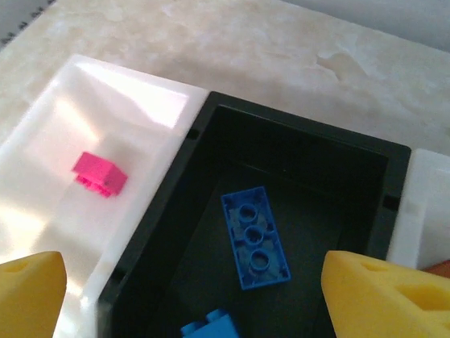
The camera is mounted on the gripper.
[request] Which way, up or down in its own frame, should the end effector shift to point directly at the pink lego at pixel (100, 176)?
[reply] down
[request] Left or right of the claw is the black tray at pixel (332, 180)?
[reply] right
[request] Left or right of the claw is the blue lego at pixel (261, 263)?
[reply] right
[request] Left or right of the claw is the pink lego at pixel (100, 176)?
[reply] left
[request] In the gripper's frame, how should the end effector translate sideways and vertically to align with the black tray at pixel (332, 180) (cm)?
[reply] right: 9.6 centimetres; down: 4.1 centimetres
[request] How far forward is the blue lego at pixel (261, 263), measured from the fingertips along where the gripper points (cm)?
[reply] 8.4 centimetres
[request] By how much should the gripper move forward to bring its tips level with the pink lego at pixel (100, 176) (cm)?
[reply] 14.5 centimetres
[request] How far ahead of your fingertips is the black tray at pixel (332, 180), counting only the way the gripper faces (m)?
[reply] 0.115 metres
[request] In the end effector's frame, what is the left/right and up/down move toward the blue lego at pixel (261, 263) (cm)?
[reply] right: 4.4 centimetres; down: 8.5 centimetres
